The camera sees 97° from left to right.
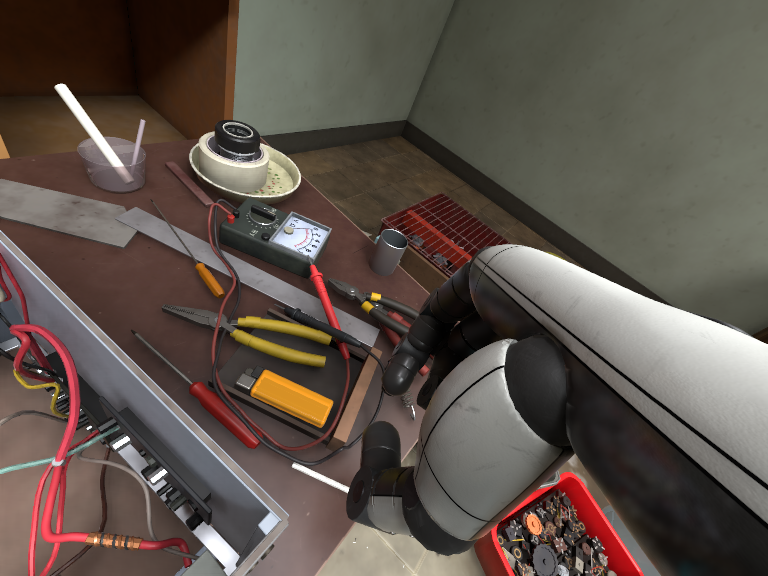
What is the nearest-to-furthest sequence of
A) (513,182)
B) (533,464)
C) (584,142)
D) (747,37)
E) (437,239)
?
(533,464) → (437,239) → (747,37) → (584,142) → (513,182)

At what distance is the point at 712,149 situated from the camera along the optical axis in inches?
55.15

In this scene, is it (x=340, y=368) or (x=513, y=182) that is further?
(x=513, y=182)

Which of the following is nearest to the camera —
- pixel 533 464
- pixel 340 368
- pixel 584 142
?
pixel 533 464

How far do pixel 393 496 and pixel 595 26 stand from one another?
2.001 m

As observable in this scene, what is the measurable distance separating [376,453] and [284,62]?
1.424m

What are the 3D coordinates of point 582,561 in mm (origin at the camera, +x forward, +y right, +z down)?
(707, 414, 571)

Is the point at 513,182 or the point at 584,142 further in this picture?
the point at 513,182

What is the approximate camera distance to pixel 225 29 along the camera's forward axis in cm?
64.4

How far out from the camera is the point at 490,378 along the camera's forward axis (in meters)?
0.099

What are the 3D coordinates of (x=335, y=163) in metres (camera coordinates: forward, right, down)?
(1.634, -0.234, -0.601)

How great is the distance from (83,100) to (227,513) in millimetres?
1093

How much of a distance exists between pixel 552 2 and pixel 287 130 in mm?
1304

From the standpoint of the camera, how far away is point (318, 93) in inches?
56.66

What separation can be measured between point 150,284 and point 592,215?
1966 mm

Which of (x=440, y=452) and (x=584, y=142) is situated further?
(x=584, y=142)

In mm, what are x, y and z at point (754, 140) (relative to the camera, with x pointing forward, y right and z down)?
(1324, 1448, -577)

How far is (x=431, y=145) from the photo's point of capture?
6.851 ft

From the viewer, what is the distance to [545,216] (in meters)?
1.883

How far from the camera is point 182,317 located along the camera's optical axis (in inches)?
11.80

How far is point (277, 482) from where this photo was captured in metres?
0.248

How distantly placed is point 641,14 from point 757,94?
1.743ft

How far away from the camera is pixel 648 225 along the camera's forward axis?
163.0 centimetres
